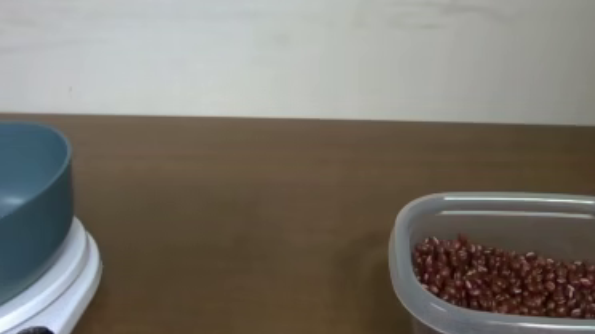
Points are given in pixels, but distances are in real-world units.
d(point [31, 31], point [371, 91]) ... 409 mm
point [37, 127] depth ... 371 mm
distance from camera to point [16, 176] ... 387 mm
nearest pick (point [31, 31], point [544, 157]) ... point [544, 157]
